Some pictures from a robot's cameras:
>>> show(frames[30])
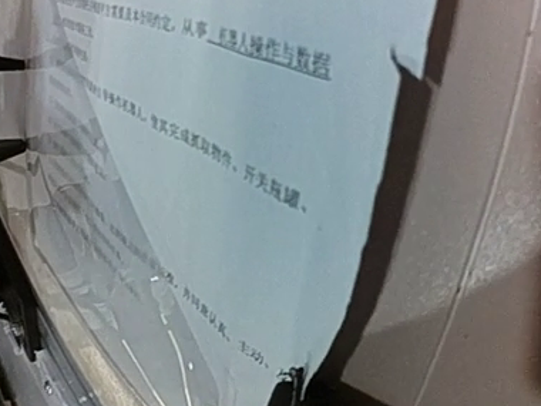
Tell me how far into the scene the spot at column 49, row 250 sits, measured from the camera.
0.235 m
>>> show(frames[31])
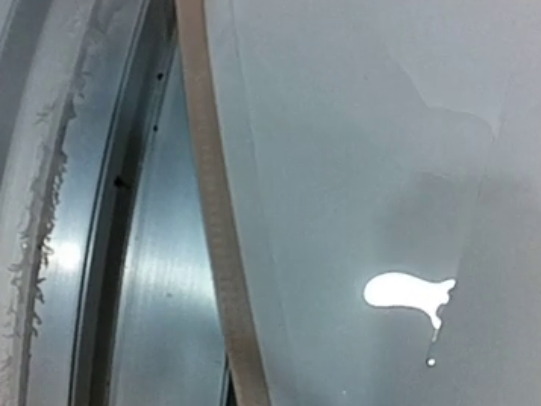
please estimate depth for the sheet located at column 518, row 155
0.099 m
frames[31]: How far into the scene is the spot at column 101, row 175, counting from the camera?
0.094 m
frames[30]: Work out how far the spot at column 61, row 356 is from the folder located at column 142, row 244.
0.174 m
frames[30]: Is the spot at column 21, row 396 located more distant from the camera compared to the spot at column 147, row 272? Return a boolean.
True
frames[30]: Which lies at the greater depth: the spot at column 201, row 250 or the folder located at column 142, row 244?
The folder located at column 142, row 244
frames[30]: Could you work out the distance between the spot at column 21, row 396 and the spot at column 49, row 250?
0.367 m
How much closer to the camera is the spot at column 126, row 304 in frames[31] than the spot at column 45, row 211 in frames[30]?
0.138 m
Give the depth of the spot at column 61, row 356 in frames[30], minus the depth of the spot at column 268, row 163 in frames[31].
0.173 m
